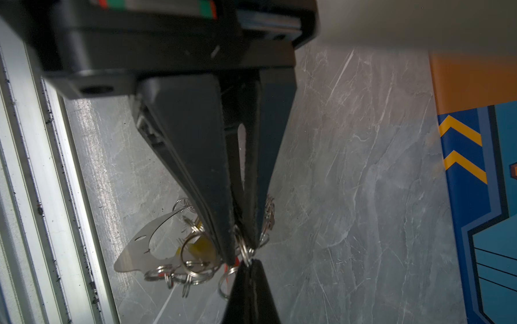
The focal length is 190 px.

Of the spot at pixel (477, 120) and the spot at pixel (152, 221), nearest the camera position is the spot at pixel (152, 221).
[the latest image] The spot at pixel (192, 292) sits 11 in from the camera.
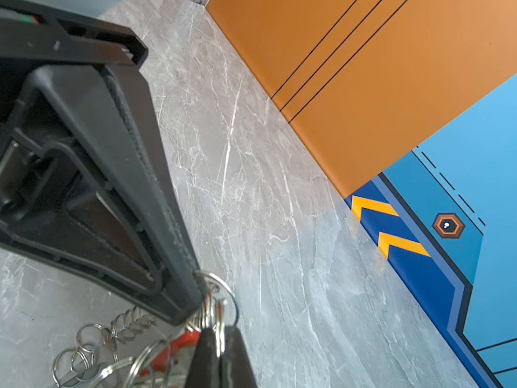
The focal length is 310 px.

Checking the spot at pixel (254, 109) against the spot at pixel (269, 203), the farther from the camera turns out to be the spot at pixel (254, 109).
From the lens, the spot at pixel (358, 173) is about 27 in away.
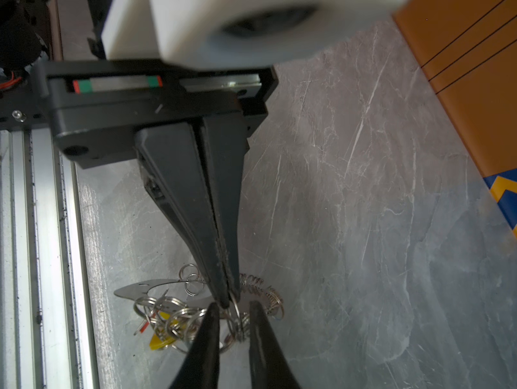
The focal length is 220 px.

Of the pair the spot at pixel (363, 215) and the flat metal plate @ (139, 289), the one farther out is the spot at pixel (363, 215).
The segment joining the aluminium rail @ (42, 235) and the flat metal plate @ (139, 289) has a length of 5 in.
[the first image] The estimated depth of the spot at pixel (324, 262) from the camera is 14 in.
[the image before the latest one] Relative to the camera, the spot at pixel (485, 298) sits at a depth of 24 in.
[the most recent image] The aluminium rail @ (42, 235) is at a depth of 9 in.
